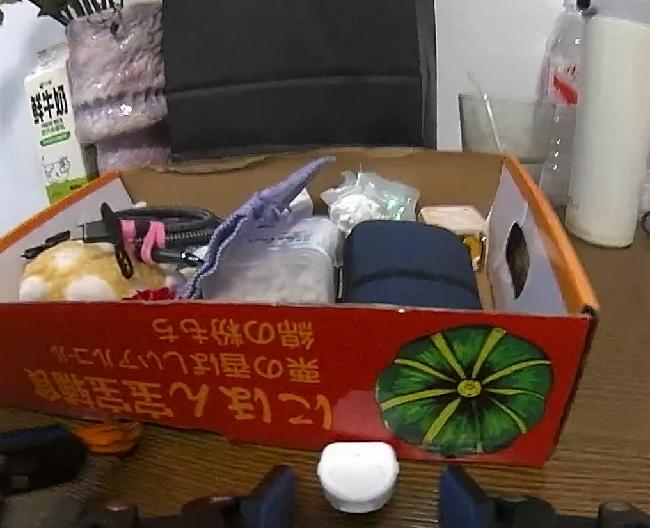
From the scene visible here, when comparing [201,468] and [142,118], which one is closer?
[201,468]

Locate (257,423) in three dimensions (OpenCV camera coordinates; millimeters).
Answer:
(-26, 59, 170)

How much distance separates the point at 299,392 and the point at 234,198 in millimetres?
239

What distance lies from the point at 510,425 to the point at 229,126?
0.38m

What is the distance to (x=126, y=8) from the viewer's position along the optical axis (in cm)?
41.0

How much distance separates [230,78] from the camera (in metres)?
0.41

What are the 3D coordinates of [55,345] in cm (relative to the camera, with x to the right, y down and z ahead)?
(-11.3, 2.9, 17.4)

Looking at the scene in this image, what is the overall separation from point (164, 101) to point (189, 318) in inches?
15.59

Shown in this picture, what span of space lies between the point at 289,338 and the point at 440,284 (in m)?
0.09

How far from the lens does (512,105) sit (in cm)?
42.5

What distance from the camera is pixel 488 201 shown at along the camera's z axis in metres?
0.33

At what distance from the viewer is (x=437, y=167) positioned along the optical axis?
0.33m

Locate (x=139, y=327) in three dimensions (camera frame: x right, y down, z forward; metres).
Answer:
(-0.065, 0.020, 0.158)

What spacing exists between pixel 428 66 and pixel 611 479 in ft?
1.12

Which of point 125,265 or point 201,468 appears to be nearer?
point 201,468

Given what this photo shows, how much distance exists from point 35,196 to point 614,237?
0.81 meters

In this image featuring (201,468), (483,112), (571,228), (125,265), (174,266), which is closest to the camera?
(201,468)

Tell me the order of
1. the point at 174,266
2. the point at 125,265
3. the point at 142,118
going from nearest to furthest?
the point at 125,265 < the point at 174,266 < the point at 142,118

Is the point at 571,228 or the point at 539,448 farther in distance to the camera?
the point at 571,228

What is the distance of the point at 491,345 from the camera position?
0.13 metres

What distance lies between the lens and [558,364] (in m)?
0.13

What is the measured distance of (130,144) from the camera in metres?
0.48

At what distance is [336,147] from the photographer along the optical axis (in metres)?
0.41
